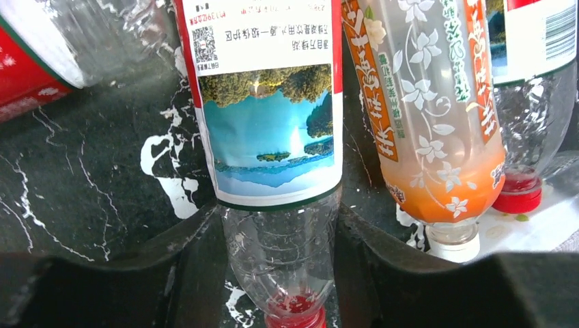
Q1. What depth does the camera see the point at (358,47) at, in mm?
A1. Roughly 141 mm from the viewpoint.

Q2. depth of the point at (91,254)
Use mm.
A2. Maybe 145 mm.

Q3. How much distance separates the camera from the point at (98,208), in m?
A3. It's about 0.141 m away.

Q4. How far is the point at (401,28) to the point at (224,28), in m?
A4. Approximately 0.077 m.

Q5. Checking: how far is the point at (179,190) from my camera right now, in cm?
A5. Roughly 15.4 cm from the viewpoint.

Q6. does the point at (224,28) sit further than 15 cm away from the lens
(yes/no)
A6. no

